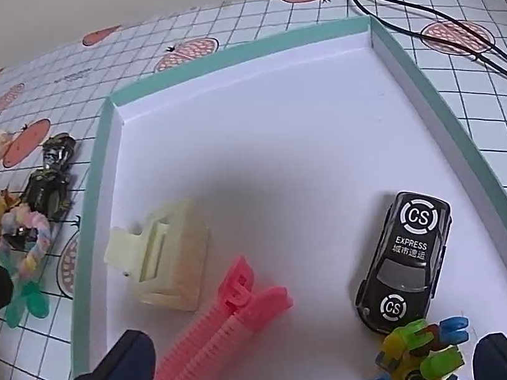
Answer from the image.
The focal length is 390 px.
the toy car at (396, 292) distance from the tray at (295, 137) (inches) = 5.1
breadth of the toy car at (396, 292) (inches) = 1.2
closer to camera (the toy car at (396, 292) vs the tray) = toy car
